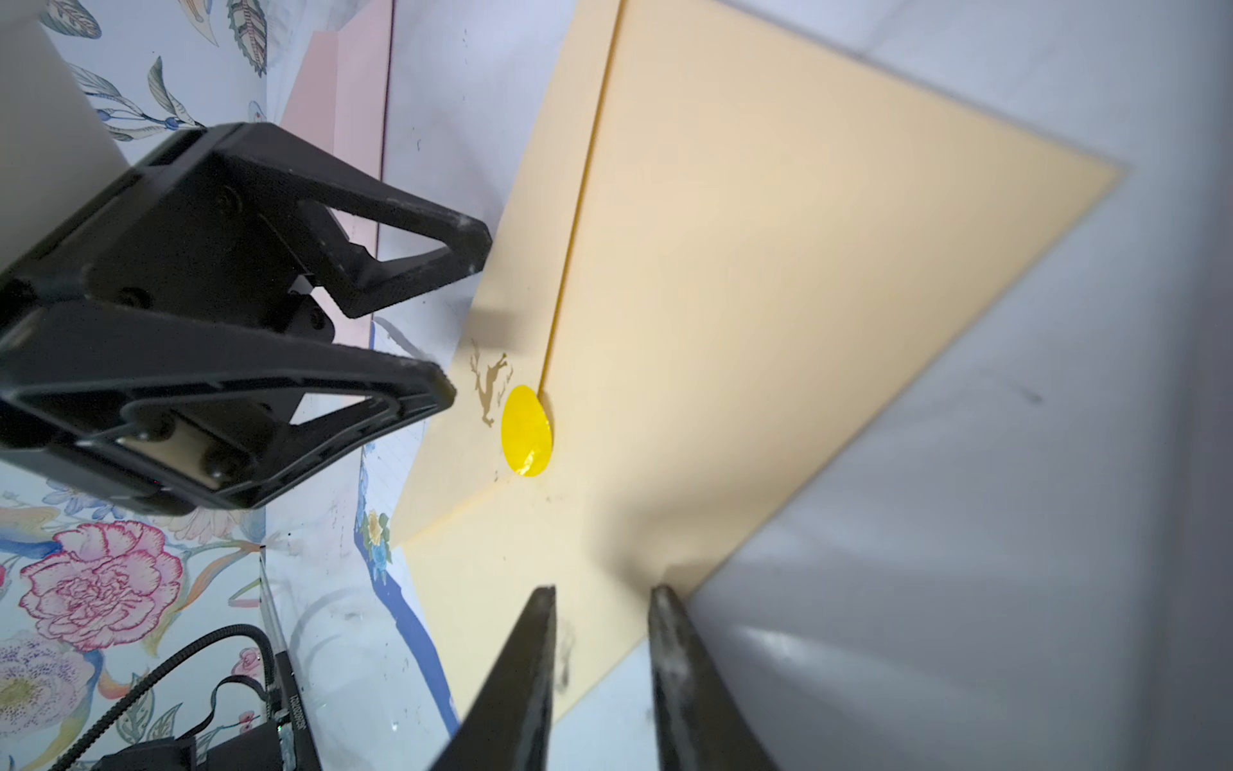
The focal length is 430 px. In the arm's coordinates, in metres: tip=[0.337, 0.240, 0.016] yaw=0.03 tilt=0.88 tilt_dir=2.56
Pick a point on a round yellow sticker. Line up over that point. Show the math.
Round yellow sticker: pixel (528, 432)
Spot straight below the gripper: (631, 601)
Gap right in the image ≈ -0.041 m
Gap up in the image ≈ 0.033 m
Image right, in the arm's axes = (cos(yaw), sin(yaw)) = (cos(0.03), sin(0.03)) = (1.000, 0.030)
Image up, in the arm's axes = (-sin(yaw), cos(yaw)) = (-0.030, 1.000)
Move = gap right × image right + gap up × image up = -0.041 × (1.000, 0.030) + 0.033 × (-0.030, 1.000) = (-0.042, 0.032) m
Target = tip + move = (0.337, 0.240) + (-0.042, 0.032) = (0.295, 0.272) m
Length of the move = √((-0.042)² + 0.032²) = 0.053 m
Lined up before the move (within 0.02 m)? 0.053 ≥ 0.02, so no
